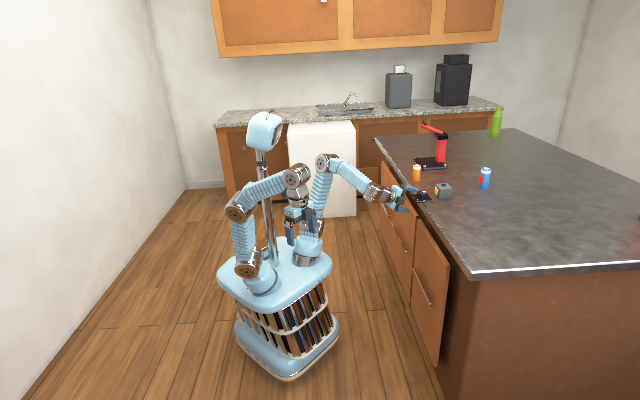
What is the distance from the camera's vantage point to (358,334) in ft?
6.677

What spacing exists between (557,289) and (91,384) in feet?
7.267

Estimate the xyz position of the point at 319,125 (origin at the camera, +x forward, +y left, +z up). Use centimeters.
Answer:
(318.1, 0.5, 68.2)

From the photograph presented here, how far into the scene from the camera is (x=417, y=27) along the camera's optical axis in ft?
10.471

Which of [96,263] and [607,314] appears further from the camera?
[96,263]

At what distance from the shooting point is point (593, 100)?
12.001ft

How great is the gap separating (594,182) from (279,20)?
2.702 m

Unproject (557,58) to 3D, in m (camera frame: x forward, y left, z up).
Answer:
(3.843, -2.626, 1.565)

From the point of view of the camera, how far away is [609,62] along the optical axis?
343.5 centimetres

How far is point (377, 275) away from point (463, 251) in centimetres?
138.5

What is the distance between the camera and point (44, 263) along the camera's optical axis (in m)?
1.977

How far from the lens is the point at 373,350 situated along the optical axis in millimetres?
1927

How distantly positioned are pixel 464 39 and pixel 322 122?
1541 millimetres

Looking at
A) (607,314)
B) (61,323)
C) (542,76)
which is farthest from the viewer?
(542,76)

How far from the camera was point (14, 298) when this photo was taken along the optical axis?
176.9cm

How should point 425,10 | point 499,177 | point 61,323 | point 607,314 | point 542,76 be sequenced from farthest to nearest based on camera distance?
point 542,76, point 425,10, point 61,323, point 499,177, point 607,314

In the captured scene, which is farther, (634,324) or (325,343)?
(325,343)

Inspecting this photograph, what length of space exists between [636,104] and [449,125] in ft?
5.428

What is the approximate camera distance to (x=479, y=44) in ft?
12.302

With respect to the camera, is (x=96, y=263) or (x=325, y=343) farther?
(x=96, y=263)

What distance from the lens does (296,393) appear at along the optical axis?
1.719m

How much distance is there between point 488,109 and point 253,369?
2985 mm

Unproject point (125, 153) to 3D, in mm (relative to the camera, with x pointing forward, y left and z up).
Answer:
(2909, 1628, 389)
